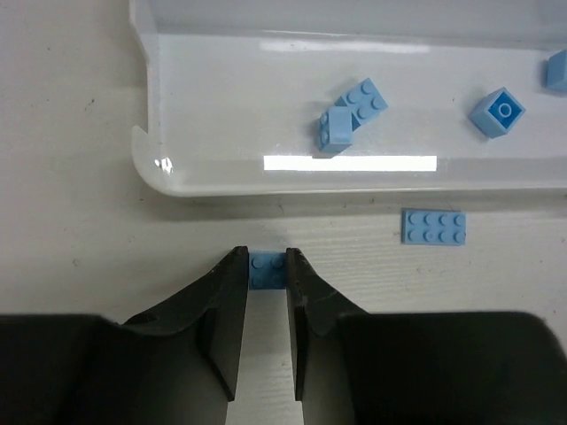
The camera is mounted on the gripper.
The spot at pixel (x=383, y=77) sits 162 millimeters from the camera.
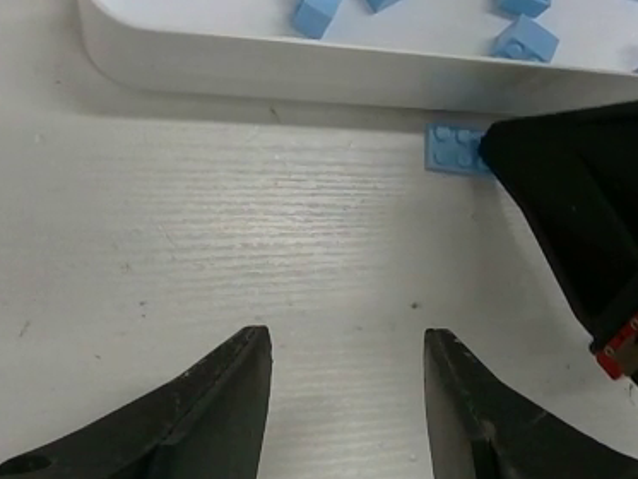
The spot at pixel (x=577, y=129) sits 181 millimeters from the camera.
